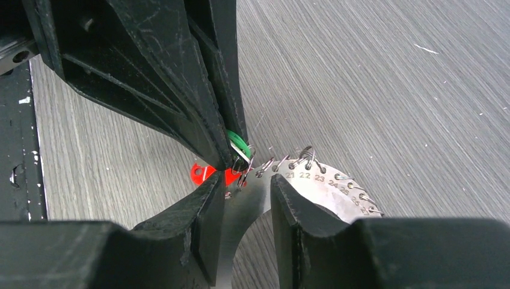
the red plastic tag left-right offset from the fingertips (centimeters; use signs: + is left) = 4
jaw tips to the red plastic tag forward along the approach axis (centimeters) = 3
